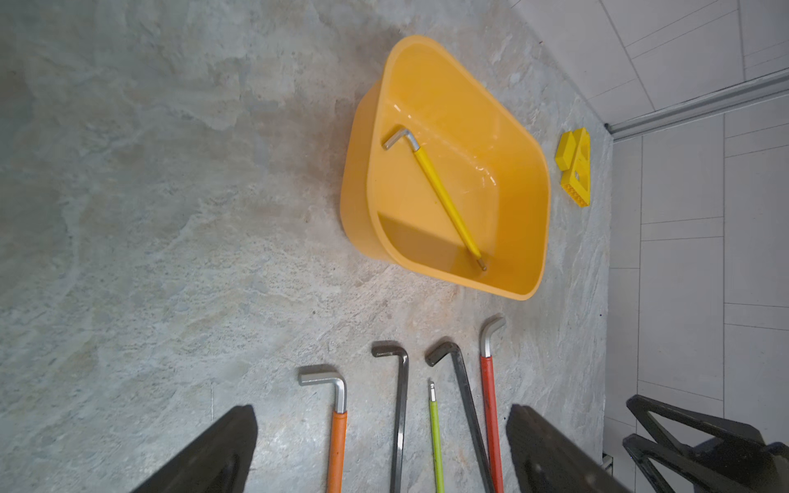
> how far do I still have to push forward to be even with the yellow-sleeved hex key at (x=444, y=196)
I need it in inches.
about 8.8 inches
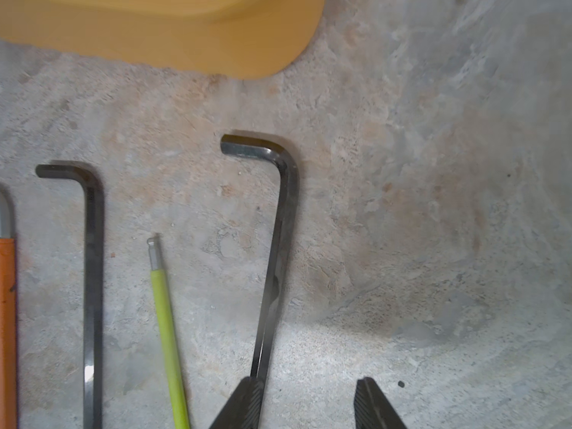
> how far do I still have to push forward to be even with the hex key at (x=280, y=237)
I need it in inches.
about 2.8 inches
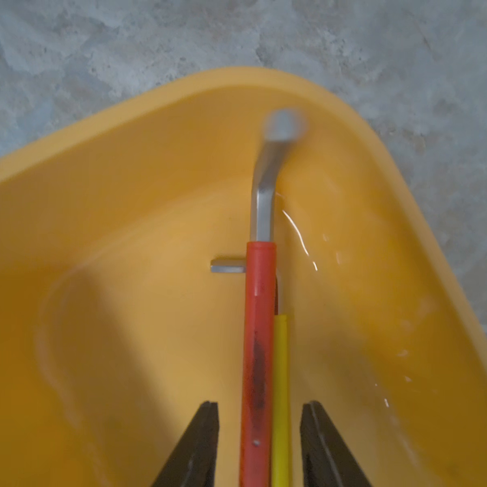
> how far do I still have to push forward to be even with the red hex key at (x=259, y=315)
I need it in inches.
about 1.4 inches
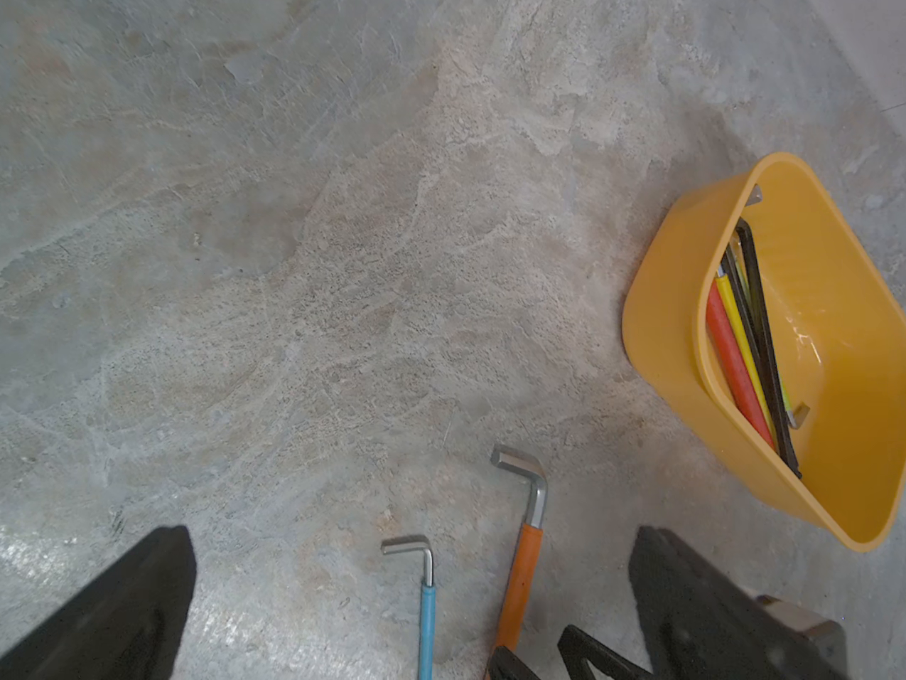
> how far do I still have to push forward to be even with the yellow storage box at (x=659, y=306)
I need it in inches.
about 7.1 inches
